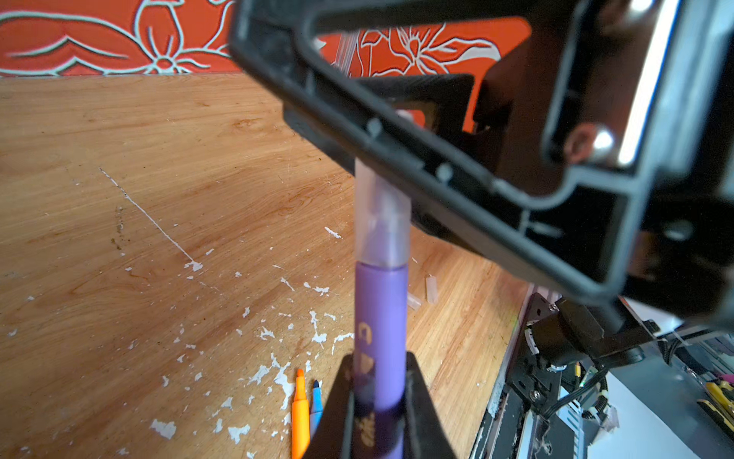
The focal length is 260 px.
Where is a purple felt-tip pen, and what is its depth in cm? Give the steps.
Position in the image: (385, 318)
Edges: (355, 309), (406, 309)
Span in pixels = 406 - 355 = 51 px
Actual span ≈ 1.4 cm
Distance = focal length · actual span / span in pixels = 260 · 1.4 / 51 = 7.1 cm
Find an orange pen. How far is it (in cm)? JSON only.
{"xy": [302, 432], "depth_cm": 22.9}
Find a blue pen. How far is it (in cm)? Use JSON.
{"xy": [317, 394], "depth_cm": 25.2}
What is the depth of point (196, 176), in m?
0.361
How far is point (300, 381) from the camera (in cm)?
25.6
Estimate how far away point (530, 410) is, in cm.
33.8
